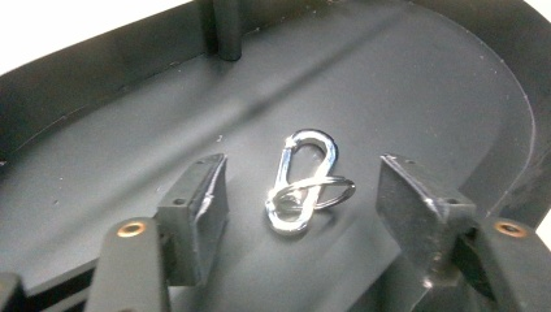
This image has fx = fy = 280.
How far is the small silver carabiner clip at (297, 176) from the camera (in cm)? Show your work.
True size ≈ 2.9 cm
Opposite edges: (282, 154), (320, 208)
Size in the image = sqrt((320 - 282)^2 + (208 - 154)^2) = 66 px
Depth = focal length * true size / size in the image = 280 * 2.9 / 66 = 12.3 cm
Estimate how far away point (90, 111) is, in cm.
12.7
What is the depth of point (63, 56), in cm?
10.8
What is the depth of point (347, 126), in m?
0.140
